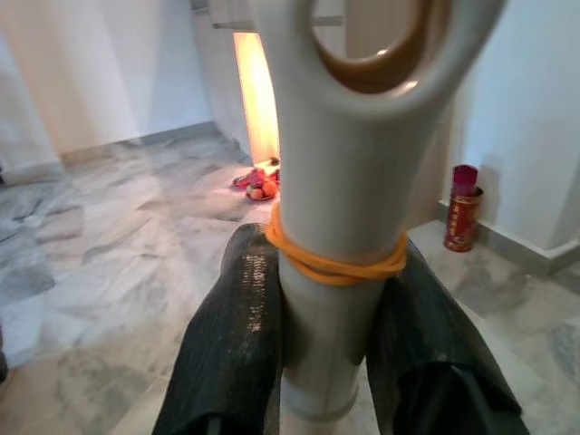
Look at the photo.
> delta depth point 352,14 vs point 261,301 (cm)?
93.4 centimetres
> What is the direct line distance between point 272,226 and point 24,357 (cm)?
138.2 centimetres
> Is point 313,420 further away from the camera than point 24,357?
no
